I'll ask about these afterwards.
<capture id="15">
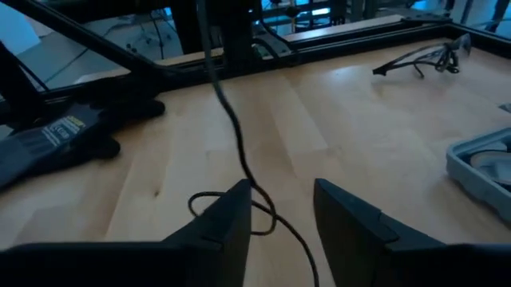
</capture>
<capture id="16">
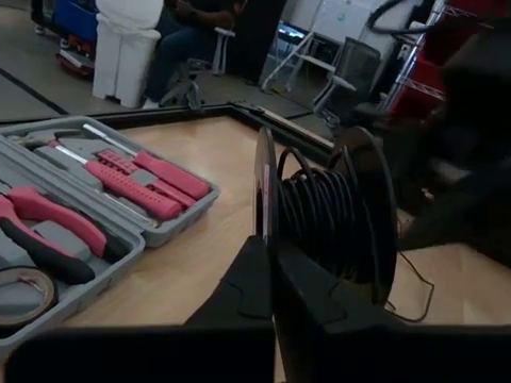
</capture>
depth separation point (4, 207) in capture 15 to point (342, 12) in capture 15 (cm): 197.1
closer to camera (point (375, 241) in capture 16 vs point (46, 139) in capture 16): point (375, 241) in capture 16
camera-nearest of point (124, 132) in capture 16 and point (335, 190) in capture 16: point (335, 190) in capture 16
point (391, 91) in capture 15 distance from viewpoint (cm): 33.6
